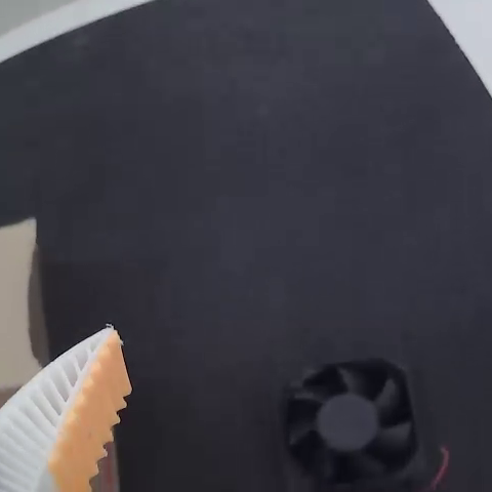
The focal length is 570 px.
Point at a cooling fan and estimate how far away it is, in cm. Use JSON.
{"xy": [350, 420], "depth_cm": 37.3}
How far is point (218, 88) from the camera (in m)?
0.64
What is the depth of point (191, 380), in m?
0.44
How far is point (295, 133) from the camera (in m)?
0.58
